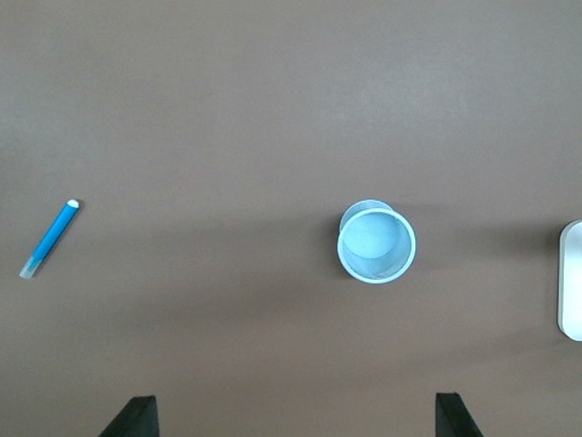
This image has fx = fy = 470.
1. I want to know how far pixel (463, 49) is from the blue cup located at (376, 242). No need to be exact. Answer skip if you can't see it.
11 inches
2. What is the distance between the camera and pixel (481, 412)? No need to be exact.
26 inches
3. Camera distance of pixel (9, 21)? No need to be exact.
25 inches
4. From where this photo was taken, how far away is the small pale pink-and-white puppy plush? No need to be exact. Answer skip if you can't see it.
skip
